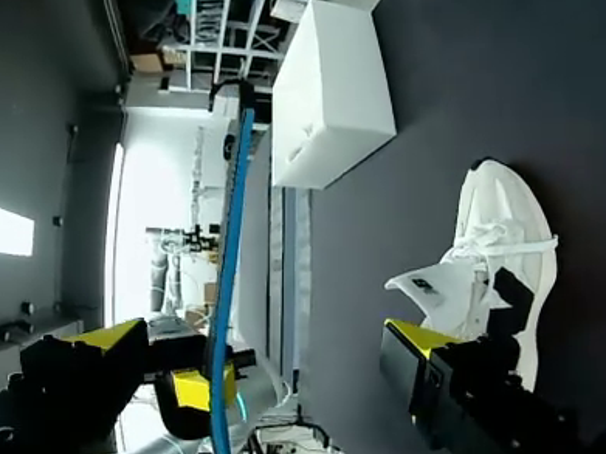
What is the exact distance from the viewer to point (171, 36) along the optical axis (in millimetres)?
3242

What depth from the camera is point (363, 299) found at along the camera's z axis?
2.131 ft

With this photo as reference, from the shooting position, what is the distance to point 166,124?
15.551ft

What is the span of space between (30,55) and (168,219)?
3108 millimetres

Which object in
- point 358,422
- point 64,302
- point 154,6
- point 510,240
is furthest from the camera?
point 64,302

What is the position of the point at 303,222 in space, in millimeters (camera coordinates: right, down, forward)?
(0, -15, 1047)

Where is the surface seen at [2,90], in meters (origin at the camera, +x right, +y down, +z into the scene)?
(-3.029, -1.358, 2.016)

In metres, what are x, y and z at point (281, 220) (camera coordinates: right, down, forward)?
(-0.091, -0.026, 1.363)

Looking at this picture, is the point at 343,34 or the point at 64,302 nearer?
the point at 343,34

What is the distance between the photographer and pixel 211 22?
3.141m

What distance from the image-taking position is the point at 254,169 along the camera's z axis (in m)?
2.055

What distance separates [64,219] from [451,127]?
5330 mm

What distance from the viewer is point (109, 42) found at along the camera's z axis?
11.410ft

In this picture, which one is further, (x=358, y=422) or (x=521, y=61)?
(x=358, y=422)

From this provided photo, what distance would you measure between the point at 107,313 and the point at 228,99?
361.6 cm

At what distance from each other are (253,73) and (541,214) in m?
5.427

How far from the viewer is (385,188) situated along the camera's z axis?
1.923ft

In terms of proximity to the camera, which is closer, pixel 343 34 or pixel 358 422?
pixel 343 34

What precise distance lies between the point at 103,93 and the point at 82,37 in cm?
154.1

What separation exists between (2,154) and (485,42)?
12.922 feet

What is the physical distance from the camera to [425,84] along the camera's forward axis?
17.89 inches

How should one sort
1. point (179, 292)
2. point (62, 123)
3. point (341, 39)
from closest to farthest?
1. point (341, 39)
2. point (179, 292)
3. point (62, 123)

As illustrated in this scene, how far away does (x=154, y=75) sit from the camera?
15.187 ft
